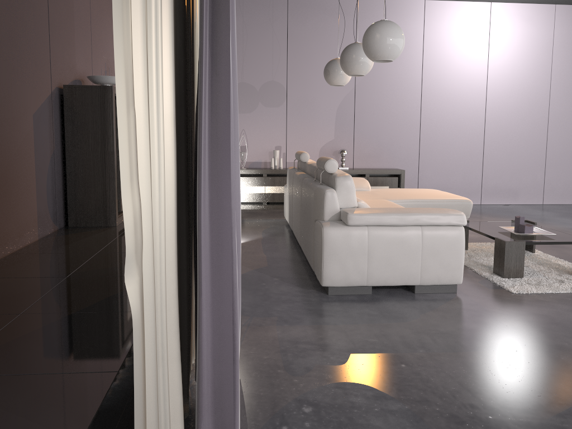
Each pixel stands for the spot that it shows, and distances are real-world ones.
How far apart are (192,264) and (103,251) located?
121 centimetres

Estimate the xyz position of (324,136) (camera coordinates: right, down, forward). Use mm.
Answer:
(570, -793, 7263)

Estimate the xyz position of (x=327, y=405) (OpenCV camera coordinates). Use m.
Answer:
(0.16, 0.81, 1.86)

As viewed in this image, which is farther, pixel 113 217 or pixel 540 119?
pixel 540 119

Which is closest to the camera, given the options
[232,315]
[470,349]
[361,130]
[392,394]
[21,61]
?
[232,315]

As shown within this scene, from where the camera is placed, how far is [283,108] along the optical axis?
717 cm

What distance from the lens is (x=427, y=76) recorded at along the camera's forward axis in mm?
7299

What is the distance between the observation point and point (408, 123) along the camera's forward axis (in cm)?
735

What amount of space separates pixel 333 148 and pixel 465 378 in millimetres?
5400

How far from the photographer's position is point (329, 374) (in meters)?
2.10

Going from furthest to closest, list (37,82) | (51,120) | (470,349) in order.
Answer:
(51,120) → (37,82) → (470,349)

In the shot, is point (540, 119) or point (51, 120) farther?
point (540, 119)

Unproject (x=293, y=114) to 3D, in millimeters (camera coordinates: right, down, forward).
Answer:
(110, -1102, 7192)

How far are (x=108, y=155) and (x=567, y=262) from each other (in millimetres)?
3738

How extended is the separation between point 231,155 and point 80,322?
90 centimetres

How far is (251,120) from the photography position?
715 cm

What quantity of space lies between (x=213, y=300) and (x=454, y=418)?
3.26ft

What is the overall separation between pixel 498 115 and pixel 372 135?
77.1 inches

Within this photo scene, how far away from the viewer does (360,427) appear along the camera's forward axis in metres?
1.72

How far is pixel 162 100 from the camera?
3.98 ft

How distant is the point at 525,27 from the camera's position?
24.1 ft

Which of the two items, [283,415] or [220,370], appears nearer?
[220,370]

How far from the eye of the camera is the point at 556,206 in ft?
24.4
